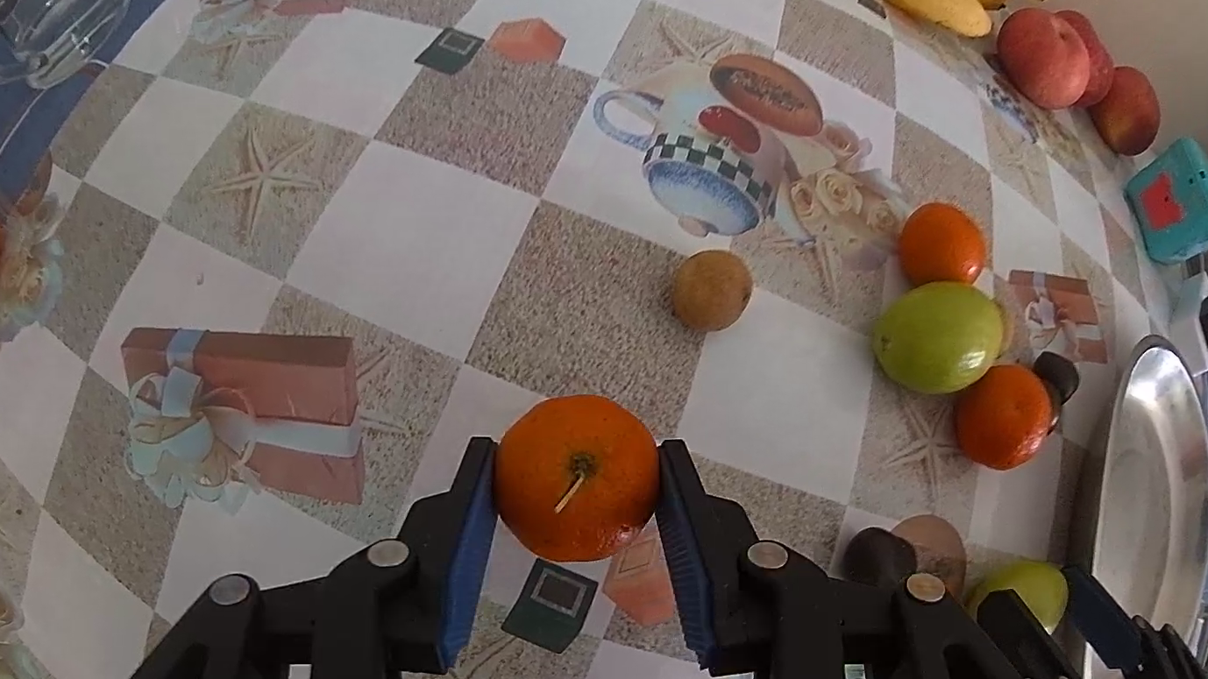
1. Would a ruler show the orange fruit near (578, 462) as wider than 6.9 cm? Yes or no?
No
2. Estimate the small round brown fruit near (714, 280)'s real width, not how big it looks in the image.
2.4 cm
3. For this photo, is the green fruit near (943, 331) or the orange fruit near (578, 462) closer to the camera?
The orange fruit
